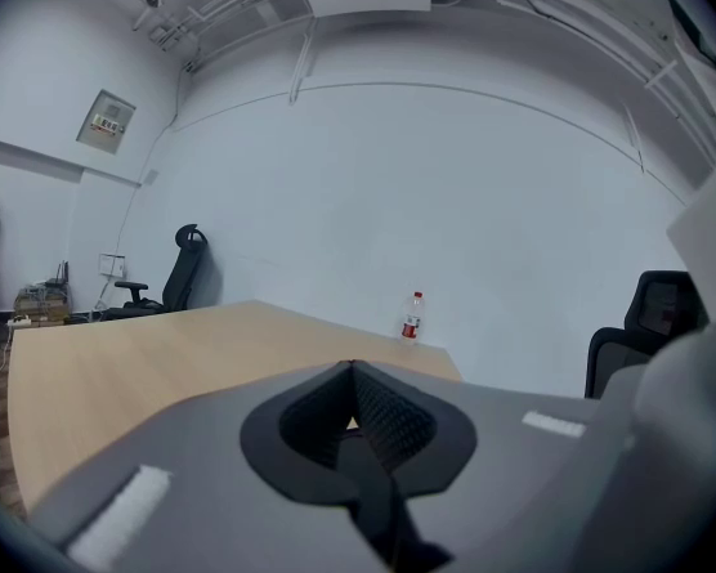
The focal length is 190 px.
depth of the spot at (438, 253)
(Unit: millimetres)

I'd say 838 millimeters.

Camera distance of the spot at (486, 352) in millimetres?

The spot at (486, 352) sits about 817 millimeters away.

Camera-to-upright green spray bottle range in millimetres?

I'd need a view that shows the upright green spray bottle, and this one doesn't.

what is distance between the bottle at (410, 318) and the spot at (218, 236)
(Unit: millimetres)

About 1254 millimeters, straight-line.

